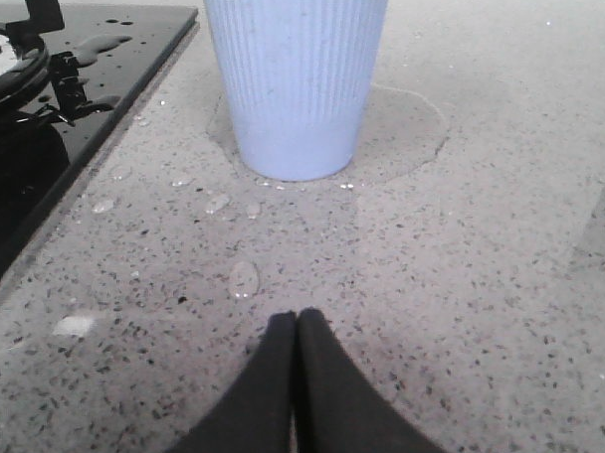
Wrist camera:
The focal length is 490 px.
### What's the spatial distance between the spot at pixel x=152, y=164 and the pale blue ribbed cup located at x=296, y=76, in centimeters? Answer in JSON.
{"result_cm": 9.2}

### How far does the camera sit from the pale blue ribbed cup located at x=296, y=76, in centimeters? Answer in JSON.
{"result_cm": 18.1}

### the camera and the counter located at x=417, y=255 more than 50 centimeters apart? Answer in JSON.
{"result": false}

